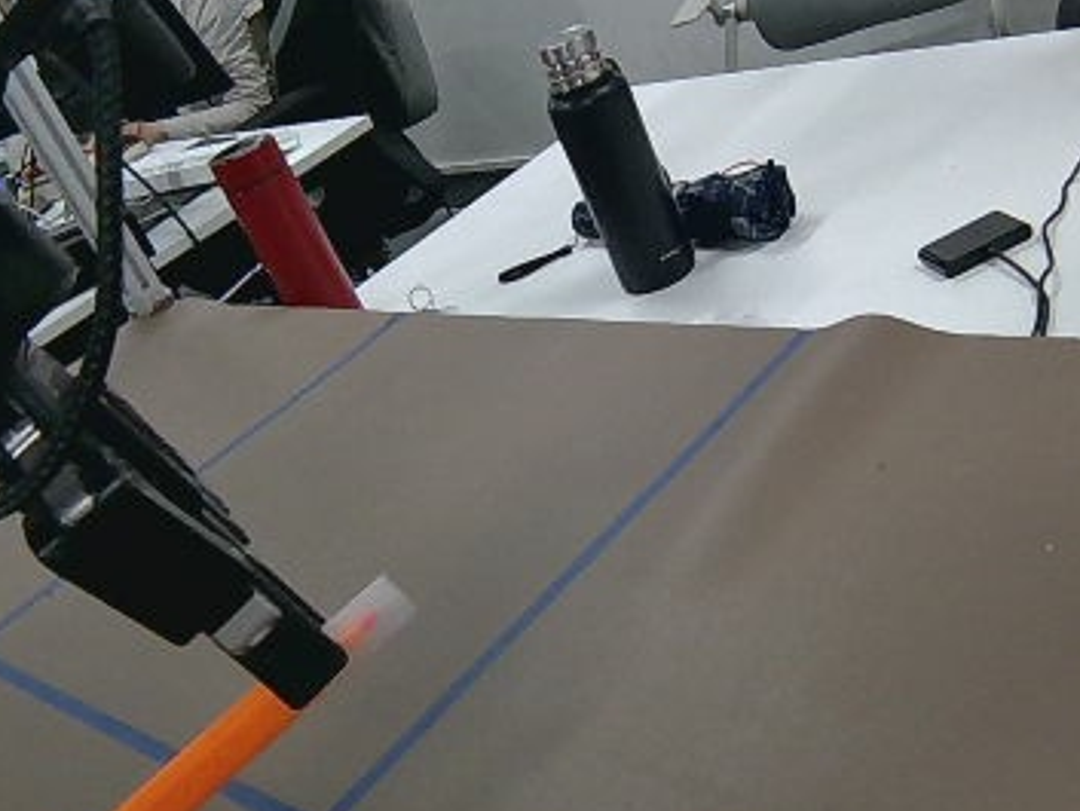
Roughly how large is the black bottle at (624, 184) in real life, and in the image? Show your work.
Physical span ≈ 20.6 cm
Opposite edges: (560, 35), (666, 282)
Span in pixels = √((666 − 560)² + (282 − 35)²) = 269 px
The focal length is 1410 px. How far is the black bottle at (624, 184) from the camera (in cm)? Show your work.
Depth = focal length × physical span / span in pixels = 1410 × 20.6 / 269 = 108.0 cm
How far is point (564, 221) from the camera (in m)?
1.255
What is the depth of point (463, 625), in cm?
61.1
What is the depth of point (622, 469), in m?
0.671
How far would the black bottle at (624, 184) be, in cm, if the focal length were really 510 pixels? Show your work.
Depth = focal length × physical span / span in pixels = 510 × 20.6 / 269 = 39.1 cm
